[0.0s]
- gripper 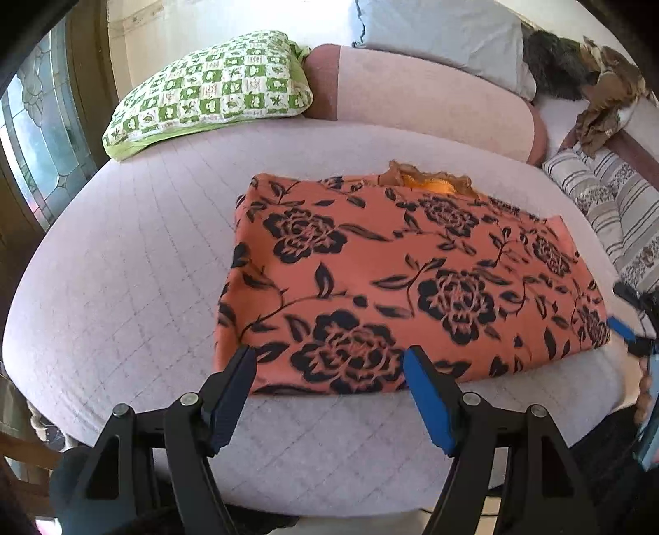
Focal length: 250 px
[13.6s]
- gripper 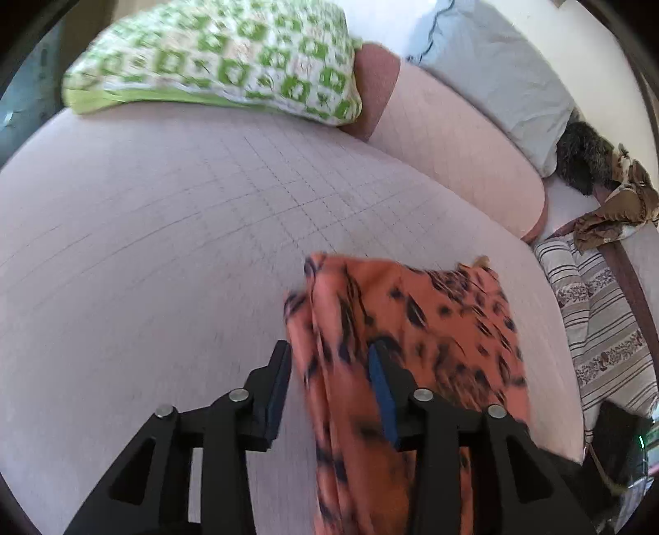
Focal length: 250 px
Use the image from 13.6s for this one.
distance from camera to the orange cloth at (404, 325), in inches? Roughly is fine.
7 inches
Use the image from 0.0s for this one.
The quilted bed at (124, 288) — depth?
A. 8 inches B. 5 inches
A.
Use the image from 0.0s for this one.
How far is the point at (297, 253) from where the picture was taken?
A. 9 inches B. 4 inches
A.
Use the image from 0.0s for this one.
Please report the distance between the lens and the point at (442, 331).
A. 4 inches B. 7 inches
B.
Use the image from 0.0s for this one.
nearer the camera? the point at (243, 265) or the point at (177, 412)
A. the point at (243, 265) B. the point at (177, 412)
B.
